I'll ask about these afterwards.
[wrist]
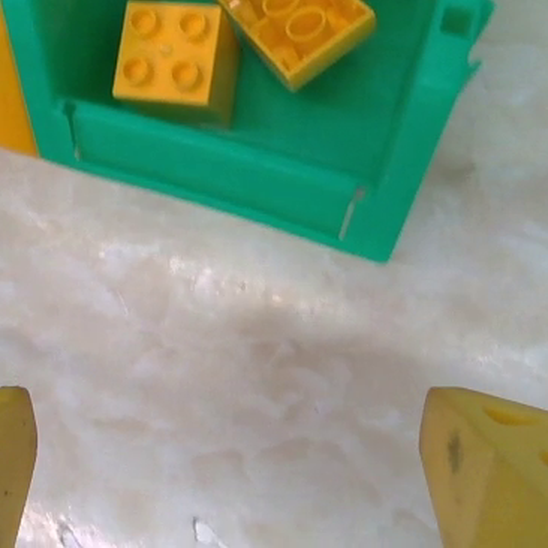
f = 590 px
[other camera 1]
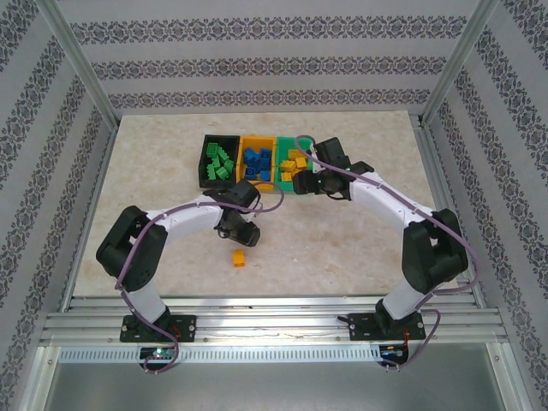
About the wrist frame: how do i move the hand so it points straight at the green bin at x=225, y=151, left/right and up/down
0.0 cm to the left and 0.8 cm up
